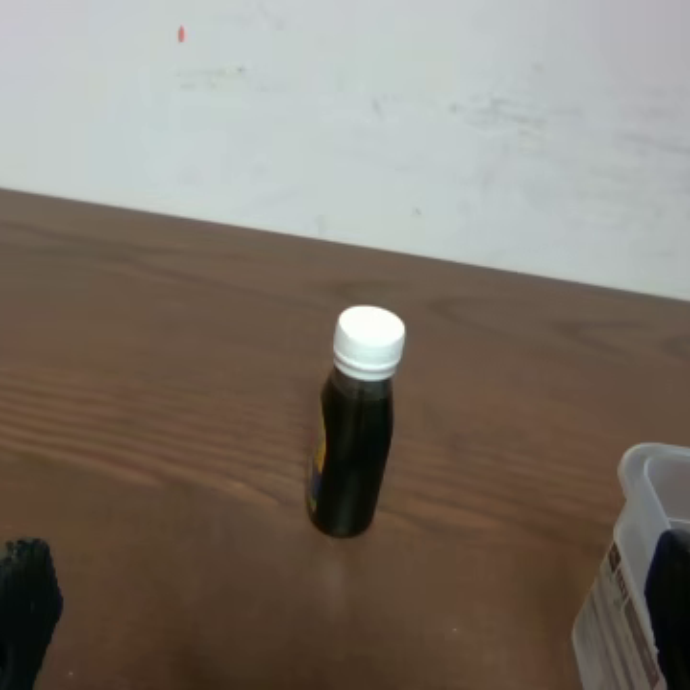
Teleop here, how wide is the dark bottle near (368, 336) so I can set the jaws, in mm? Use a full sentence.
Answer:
The real-world width of the dark bottle near (368, 336) is close to 32 mm.
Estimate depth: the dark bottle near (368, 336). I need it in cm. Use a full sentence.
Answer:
The dark bottle near (368, 336) lies at roughly 26.0 cm from the camera.
